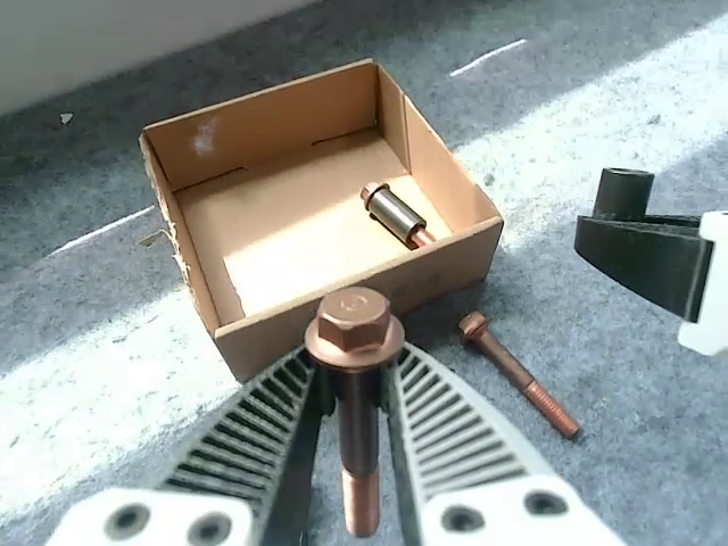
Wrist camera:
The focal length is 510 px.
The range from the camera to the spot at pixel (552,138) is 37 cm.
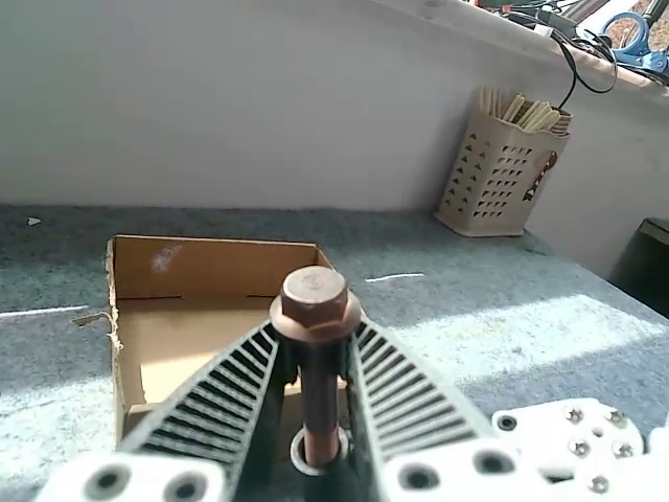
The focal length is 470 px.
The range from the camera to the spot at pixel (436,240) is 62 cm.
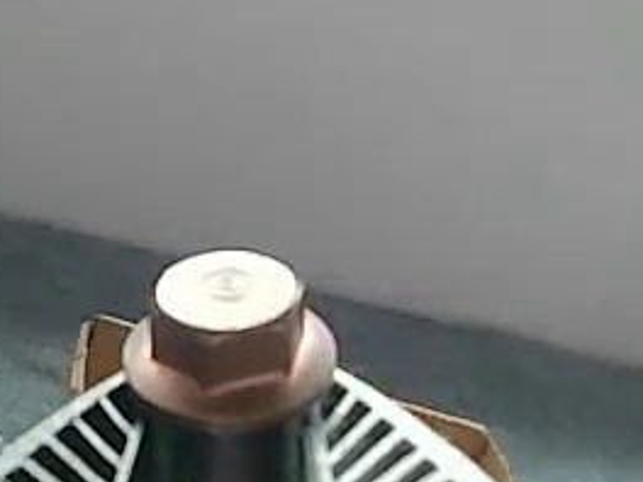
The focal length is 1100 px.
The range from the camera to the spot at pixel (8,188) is 48 cm.
